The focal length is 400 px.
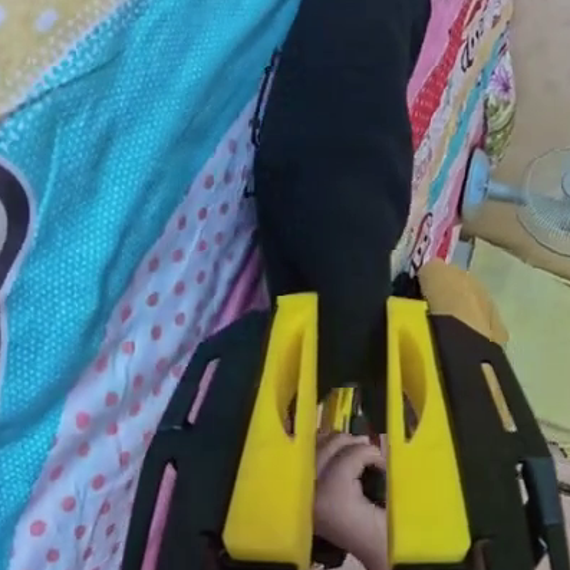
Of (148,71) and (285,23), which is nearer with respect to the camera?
(148,71)

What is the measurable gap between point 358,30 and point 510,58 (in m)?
1.376

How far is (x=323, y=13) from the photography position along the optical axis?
0.861 feet

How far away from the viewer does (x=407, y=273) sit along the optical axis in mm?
882

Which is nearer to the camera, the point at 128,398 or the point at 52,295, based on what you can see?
the point at 52,295

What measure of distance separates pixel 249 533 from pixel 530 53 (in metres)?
1.729

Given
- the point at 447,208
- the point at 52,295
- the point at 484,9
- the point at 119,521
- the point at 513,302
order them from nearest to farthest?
the point at 52,295 → the point at 119,521 → the point at 484,9 → the point at 447,208 → the point at 513,302

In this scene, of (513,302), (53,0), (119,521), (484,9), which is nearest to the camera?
(53,0)

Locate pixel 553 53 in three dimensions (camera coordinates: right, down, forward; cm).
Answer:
(95.1, -88.9, 115.2)

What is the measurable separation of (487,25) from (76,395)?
1262 millimetres

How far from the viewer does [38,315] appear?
181mm

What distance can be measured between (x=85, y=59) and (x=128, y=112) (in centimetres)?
4.0

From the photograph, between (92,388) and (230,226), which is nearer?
(92,388)

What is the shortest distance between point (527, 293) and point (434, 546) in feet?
8.229

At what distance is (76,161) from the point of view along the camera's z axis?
179mm

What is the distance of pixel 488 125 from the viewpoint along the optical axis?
1.288m

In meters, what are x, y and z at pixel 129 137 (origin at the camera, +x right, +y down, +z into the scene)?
(-0.083, -0.077, 0.202)

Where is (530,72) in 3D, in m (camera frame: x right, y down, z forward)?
(0.919, -0.857, 1.273)

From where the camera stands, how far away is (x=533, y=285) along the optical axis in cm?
213.9

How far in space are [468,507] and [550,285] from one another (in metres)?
2.596

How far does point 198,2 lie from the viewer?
20.3cm

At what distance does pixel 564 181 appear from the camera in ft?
3.824

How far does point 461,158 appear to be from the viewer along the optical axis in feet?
3.740
